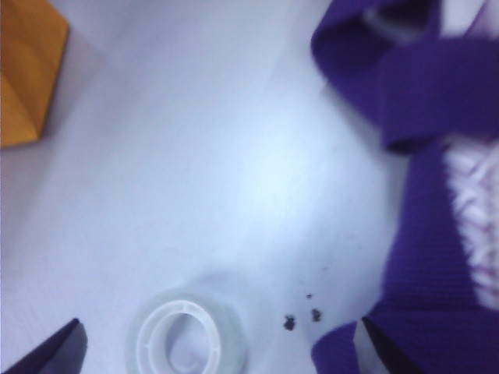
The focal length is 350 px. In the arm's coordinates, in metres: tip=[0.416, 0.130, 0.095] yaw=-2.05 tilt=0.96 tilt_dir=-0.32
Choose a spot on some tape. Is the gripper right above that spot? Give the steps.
Tape: at (186, 332)
Spot straight below the gripper: (267, 328)
Error right in the image ≈ -0.037 m
Error up in the image ≈ -0.002 m
Image right, in the arm's axes = (cos(yaw), sin(yaw)) = (cos(-2.05), sin(-2.05)) = (-0.461, -0.887)
Image up, in the arm's axes = (-sin(yaw), cos(yaw)) = (0.887, -0.461)
Move = error right × image right + error up × image up = -0.037 × (-0.461, -0.887) + (-0.002) × (0.887, -0.461) = (0.015, 0.034) m
Target = tip + move = (0.416, 0.130) + (0.015, 0.034) = (0.431, 0.164) m
Distance to move = √(0.015² + 0.034²) = 0.037 m
Lined up (within 0.02 m)? 0.037 ≥ 0.02, so no
